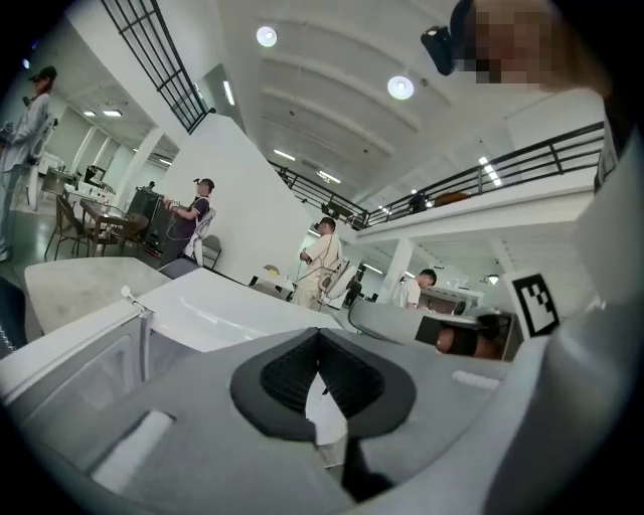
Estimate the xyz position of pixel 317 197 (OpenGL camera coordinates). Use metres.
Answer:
(-0.115, 1.948, -4.870)

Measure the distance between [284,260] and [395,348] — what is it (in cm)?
312.0

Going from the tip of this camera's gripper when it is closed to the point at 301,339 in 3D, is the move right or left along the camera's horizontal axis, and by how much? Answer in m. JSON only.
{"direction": "left", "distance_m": 0.021}

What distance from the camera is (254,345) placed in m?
0.08

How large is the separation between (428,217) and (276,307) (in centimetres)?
299.3

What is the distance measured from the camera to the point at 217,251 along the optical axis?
8.660 feet

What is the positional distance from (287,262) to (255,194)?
5.145 feet

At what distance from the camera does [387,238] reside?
11.285ft

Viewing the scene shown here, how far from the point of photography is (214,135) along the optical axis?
2.53 metres

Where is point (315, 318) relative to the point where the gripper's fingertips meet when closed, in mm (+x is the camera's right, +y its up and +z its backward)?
(-24, -129, -314)

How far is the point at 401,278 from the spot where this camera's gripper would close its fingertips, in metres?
3.08

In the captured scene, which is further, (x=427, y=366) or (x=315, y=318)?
(x=315, y=318)

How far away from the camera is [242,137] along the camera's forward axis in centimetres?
275.8

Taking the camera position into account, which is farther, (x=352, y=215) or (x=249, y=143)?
(x=352, y=215)

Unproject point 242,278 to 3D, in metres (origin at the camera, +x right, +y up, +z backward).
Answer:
(-1.584, -0.447, -2.836)

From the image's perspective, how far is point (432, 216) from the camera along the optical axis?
7.523 ft

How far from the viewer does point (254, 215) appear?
2884 mm

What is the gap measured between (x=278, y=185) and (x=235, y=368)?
350.6 cm

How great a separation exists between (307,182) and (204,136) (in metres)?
3.27

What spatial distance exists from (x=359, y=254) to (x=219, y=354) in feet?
18.02

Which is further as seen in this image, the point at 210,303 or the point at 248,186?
the point at 248,186

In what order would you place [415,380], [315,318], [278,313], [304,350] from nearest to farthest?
[415,380] → [304,350] → [278,313] → [315,318]

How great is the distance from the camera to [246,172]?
2.81 meters

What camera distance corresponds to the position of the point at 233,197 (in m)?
2.74

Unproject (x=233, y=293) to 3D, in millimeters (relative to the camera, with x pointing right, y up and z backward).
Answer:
(-204, -88, -323)

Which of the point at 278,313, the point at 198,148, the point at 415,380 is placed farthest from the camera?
the point at 198,148

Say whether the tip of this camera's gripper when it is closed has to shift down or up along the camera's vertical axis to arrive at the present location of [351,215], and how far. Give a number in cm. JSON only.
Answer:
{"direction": "up", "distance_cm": 146.7}
